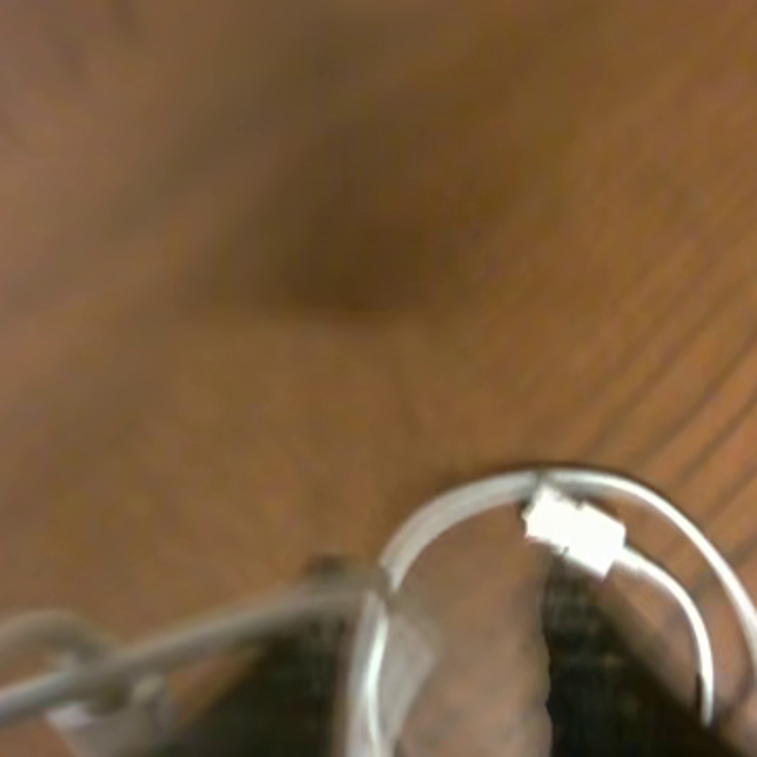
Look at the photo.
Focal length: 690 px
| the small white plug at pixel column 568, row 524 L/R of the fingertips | right |
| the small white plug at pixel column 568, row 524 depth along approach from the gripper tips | 9.3 cm |
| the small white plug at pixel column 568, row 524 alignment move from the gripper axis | 4.1 cm to the right; 5.2 cm down |
